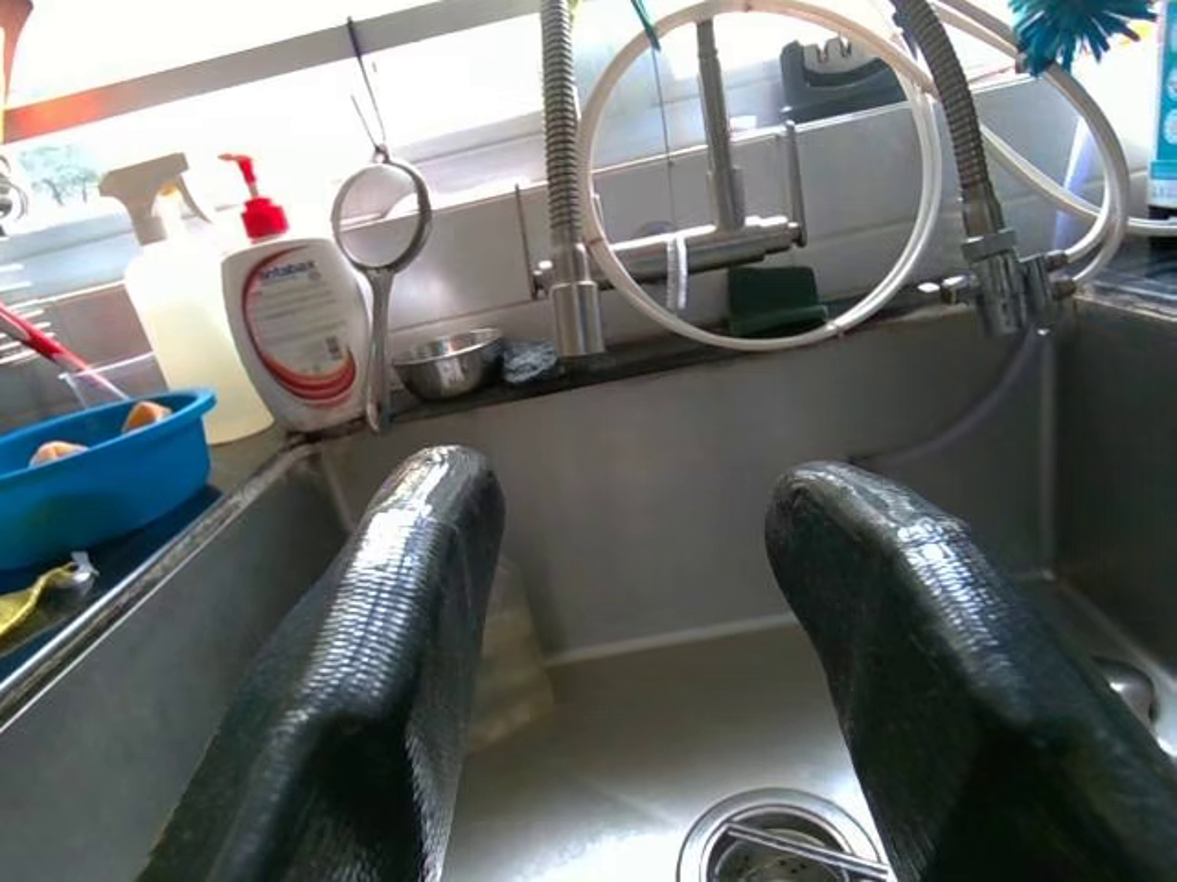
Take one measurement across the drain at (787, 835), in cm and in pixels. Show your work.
True size: about 9.9 cm
Edges: (688, 835), (867, 835)
Size in pixels = 867 - 688 = 179 px
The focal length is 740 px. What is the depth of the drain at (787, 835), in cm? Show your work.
Distance from the camera = focal length * true size / size in pixels = 740 * 9.9 / 179 = 40.9 cm
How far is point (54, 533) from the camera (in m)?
0.368
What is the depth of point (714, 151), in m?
0.479
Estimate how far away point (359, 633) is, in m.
0.059
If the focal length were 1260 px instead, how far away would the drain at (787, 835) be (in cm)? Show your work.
Distance from the camera = focal length * true size / size in pixels = 1260 * 9.9 / 179 = 69.7 cm
